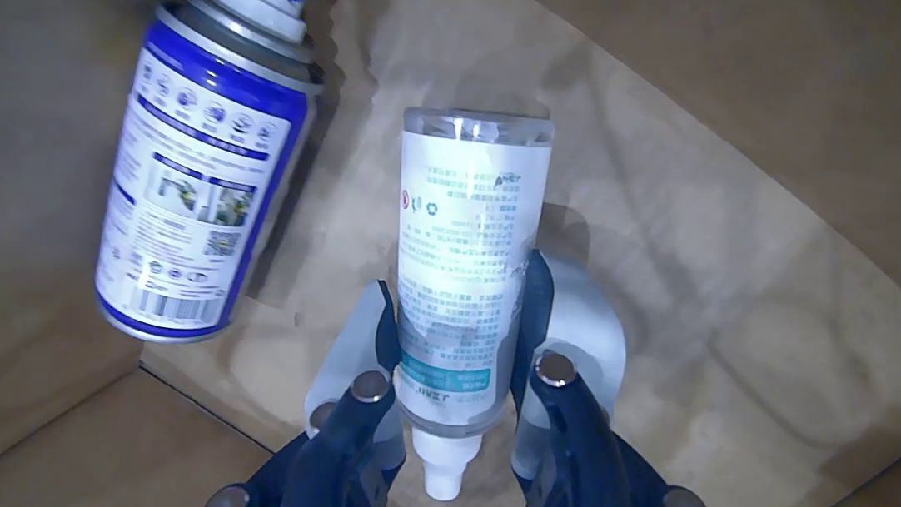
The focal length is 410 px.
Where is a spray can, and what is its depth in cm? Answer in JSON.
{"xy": [473, 172], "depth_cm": 10.3}
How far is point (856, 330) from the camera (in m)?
0.141
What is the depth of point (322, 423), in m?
0.083
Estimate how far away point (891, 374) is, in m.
0.144
